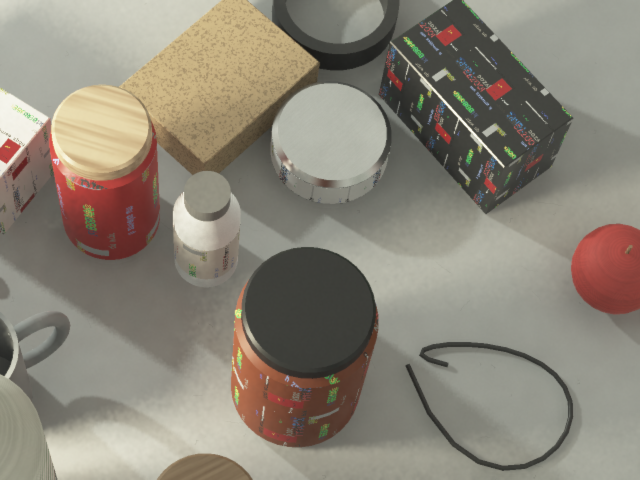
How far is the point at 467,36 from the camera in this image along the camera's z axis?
3.720 feet

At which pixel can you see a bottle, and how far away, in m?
[206,230], 1.050 m

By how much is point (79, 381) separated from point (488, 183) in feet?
1.024

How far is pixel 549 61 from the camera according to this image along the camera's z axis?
122.0 cm

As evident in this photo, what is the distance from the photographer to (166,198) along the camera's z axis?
1152mm

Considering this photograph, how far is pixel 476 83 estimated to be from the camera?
3.671ft

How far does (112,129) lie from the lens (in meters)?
1.015

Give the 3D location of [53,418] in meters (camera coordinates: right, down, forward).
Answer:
(-0.177, 0.119, 1.081)

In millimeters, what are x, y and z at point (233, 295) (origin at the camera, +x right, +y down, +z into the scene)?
(-60, 38, 1126)

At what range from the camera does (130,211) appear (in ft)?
3.482

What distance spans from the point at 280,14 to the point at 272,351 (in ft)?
1.091

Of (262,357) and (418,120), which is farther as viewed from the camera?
(418,120)

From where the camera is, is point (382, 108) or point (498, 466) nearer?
point (498, 466)

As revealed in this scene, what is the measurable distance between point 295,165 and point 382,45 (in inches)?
5.20

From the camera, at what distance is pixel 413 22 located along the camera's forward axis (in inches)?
48.24

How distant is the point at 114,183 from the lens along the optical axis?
40.15 inches

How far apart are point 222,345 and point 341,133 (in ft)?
0.563

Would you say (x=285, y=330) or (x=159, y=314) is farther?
(x=159, y=314)
